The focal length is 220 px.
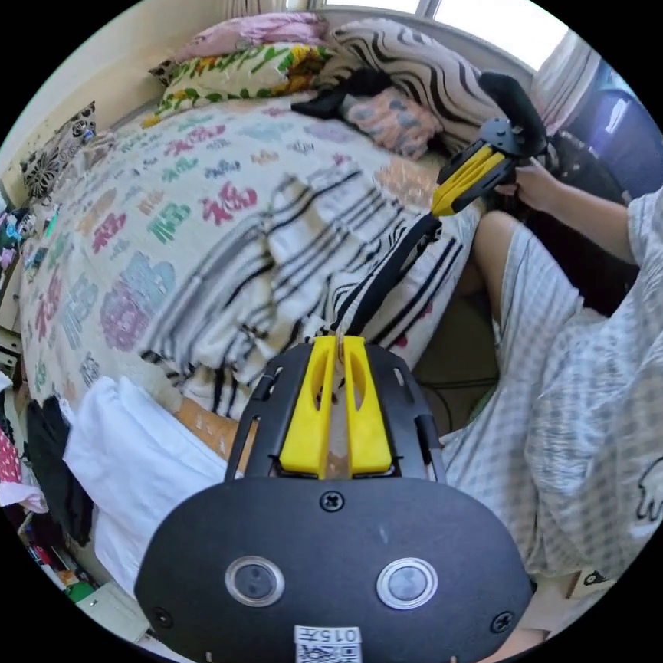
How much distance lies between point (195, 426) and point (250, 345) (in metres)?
0.158

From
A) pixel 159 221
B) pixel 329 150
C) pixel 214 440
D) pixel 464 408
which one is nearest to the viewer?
pixel 214 440

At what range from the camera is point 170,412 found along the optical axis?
27.1 cm

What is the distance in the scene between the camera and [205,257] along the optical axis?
13.19 inches

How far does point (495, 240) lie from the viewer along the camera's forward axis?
0.394m

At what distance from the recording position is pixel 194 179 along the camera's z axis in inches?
15.19

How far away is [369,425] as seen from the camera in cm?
7.1

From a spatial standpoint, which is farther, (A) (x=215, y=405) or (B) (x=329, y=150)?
(B) (x=329, y=150)

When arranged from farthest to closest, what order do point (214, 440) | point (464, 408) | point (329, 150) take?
point (464, 408)
point (329, 150)
point (214, 440)

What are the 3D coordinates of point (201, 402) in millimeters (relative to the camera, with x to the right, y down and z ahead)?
(-190, 102, 272)

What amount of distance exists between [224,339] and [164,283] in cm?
18.8

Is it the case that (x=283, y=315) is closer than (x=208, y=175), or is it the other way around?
(x=283, y=315)

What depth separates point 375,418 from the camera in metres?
0.074

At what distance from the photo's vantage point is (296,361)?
10.0 centimetres

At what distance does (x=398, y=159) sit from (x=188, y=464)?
0.809 m

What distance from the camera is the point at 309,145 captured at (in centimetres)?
45.6

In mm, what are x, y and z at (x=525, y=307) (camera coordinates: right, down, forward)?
(366, -46, 305)

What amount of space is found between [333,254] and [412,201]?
0.260 m

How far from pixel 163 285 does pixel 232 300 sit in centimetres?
16.1

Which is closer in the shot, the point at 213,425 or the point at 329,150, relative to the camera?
the point at 213,425

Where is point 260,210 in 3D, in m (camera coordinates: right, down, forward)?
(-0.141, -0.237, 0.371)

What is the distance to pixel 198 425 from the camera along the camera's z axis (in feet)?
0.887

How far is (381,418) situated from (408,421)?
0.010m
